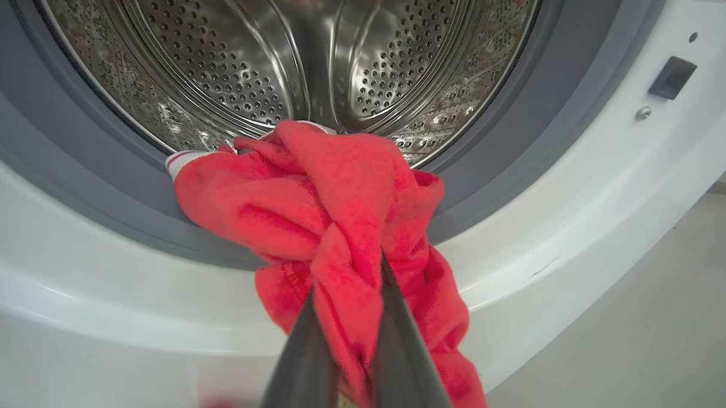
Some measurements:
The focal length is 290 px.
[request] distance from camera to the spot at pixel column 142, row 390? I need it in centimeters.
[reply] Somewhere near 23.4 cm.
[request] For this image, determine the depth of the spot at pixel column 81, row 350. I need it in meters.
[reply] The camera is 0.198 m from the spot at pixel column 81, row 350.
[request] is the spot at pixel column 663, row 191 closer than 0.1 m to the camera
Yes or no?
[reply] No
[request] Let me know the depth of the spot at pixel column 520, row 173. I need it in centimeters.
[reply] Close to 18.1 cm.
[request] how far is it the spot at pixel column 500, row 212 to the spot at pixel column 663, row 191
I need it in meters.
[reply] The distance is about 0.110 m.
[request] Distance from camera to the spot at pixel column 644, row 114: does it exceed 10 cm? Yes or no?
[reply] Yes
